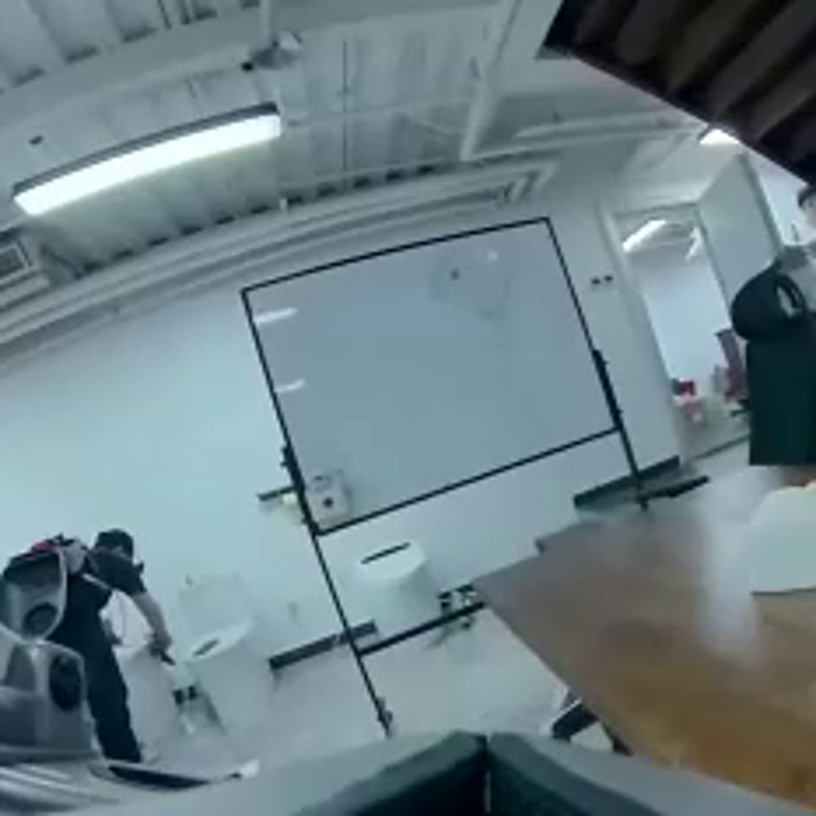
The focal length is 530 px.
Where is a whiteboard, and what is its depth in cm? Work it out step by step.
Pixel: (425, 365)
Edge pixels: (392, 252), (467, 478)
Apparent size = √((467 − 392)² + (478 − 252)²) = 238 px
True size ≈ 86.5 cm
Distance = focal length × true size ÷ apparent size = 530 × 86.5 ÷ 238 = 192.6 cm
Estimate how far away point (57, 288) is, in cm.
255.4
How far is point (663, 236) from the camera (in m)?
3.86
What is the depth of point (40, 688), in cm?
12.9
